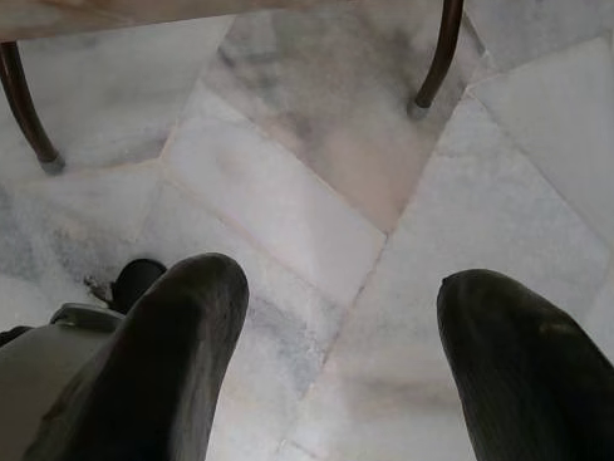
Input: I want to know how far the marble floor @ (x=309, y=207) is from the camera.
Output: 64.0 centimeters.
Input: I want to know how far point (x=471, y=245) is from the camera.
Output: 68.3 centimeters.
Input: I want to know how far point (x=103, y=118) is from the camera.
Output: 59.1 centimeters.
Input: I want to know how far point (x=327, y=54) is from the camera.
Output: 64.1 centimeters.
Input: I want to know how far point (x=352, y=138) is from the camera.
Output: 64.9 centimeters.
Input: I want to know how far point (x=470, y=255) is from the camera.
Output: 68.3 centimeters.
Input: Where along the depth axis is point (x=251, y=351), counting from the camera?
Output: 62.8 centimeters.
